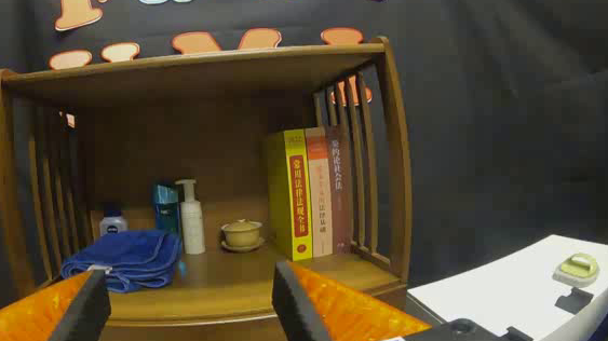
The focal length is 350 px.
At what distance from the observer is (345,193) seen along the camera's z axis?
2.300ft

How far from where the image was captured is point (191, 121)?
2.542 feet

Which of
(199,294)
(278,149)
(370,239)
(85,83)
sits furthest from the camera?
(278,149)

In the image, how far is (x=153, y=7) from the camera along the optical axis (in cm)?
105.1

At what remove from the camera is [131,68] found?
402mm

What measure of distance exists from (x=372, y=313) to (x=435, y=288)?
79.3 cm

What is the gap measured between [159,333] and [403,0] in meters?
1.601

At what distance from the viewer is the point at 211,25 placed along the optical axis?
1.120 metres

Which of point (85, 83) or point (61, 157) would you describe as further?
point (61, 157)

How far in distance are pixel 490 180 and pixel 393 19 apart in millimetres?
902

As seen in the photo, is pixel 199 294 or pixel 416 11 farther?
pixel 416 11

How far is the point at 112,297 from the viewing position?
0.472m

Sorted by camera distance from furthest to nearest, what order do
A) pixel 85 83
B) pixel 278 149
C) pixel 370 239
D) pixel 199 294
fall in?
pixel 278 149 → pixel 370 239 → pixel 199 294 → pixel 85 83

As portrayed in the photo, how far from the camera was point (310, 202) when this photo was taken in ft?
2.235

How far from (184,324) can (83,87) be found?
1.418 ft

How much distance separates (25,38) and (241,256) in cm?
113.9

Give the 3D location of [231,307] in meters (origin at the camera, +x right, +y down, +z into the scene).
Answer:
(-0.090, 0.231, 0.477)

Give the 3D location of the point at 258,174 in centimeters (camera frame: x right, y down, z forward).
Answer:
(-10.5, 1.0, 82.8)

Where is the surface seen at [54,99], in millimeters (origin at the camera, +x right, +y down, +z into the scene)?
(-423, -135, 486)

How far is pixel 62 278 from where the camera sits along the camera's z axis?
1.612 ft

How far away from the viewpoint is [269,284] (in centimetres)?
56.6

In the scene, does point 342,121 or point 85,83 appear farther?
point 342,121

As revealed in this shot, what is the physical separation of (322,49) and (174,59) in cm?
21.1
